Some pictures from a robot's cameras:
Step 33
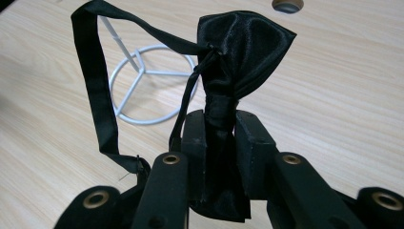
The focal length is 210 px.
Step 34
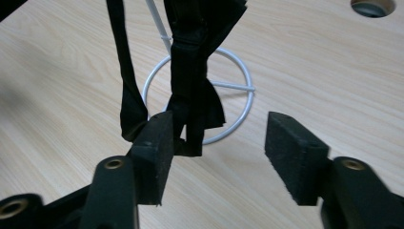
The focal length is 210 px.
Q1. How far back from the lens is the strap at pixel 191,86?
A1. About 10.5 centimetres.

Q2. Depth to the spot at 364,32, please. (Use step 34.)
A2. 25.0 centimetres from the camera.

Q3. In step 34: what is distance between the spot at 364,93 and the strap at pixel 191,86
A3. I'd say 21.2 centimetres.

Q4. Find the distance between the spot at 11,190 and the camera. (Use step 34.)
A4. It's about 24.4 centimetres away.

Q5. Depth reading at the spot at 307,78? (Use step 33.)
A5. The depth is 27.5 centimetres.

